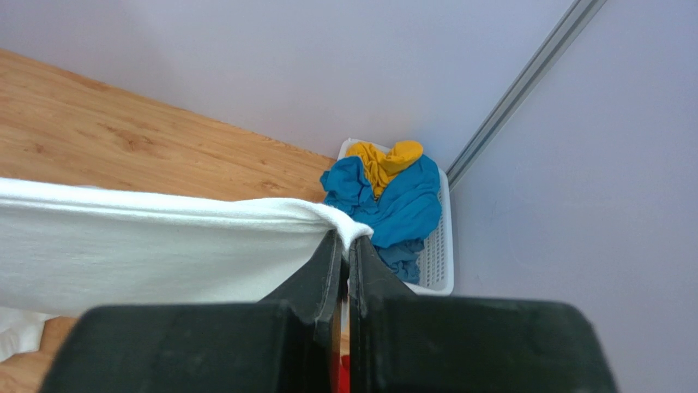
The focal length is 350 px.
Camera distance of pixel (x=663, y=135), in mm? Reply in plain English. From the lens, pixel (x=663, y=135) is about 390 millimeters away.
Estimate how far from the lens pixel (x=66, y=153) is. [mm] Reply in plain English. In this image, the depth of pixel (x=66, y=153) is roughly 708 millimeters.
Camera-to-white lattice basket at pixel (x=442, y=254) range, in mm? Reply in plain English. The white lattice basket at pixel (x=442, y=254) lies at roughly 711 millimeters from the camera.
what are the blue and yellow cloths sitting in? a white basket
Figure out whether pixel (x=289, y=129) or pixel (x=329, y=61) is nearer the camera. Reply in plain English. In this photo, of pixel (x=329, y=61) and pixel (x=289, y=129), the one closer to the camera is pixel (x=329, y=61).
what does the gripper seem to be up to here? it seems to be picking up a white cloth, maybe to sort or tidy laundry.
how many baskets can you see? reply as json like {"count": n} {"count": 1}
